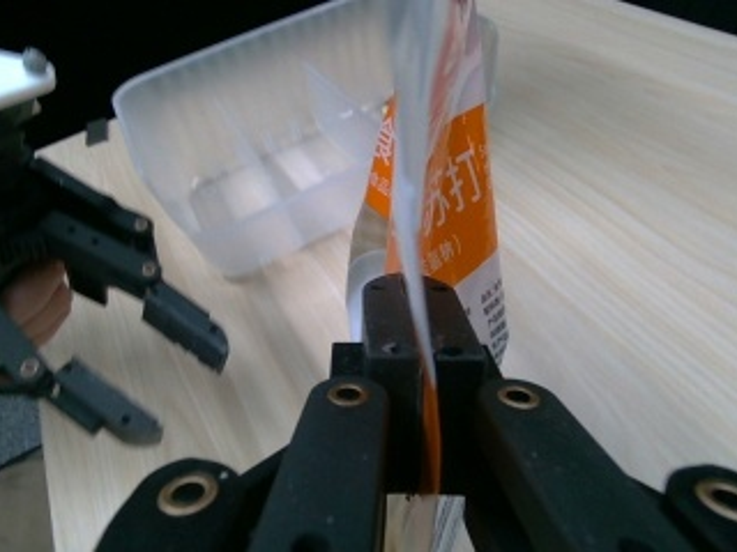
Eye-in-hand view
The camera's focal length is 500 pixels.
> Please report the distance between the lens and the pouch near (443, 194).
Roughly 10.4 cm
> Range to pixel (160, 40)?
Roughly 88.3 cm
> Using depth, how far is pixel (427, 458) from the pouch near (443, 194)?
Roughly 5.3 cm
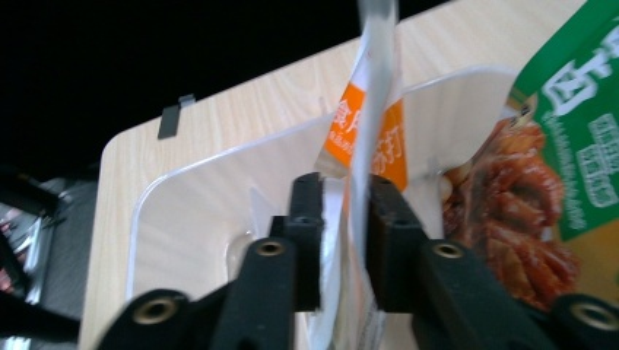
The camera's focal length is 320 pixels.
> Please report the distance between the lens and the green packet near (562, 146).
Roughly 13.2 cm
> Range to pixel (225, 159)?
Roughly 19.6 cm
> Using depth, how far is the bin near (205, 197) from the green packet near (562, 146)?
Roughly 20.0 cm
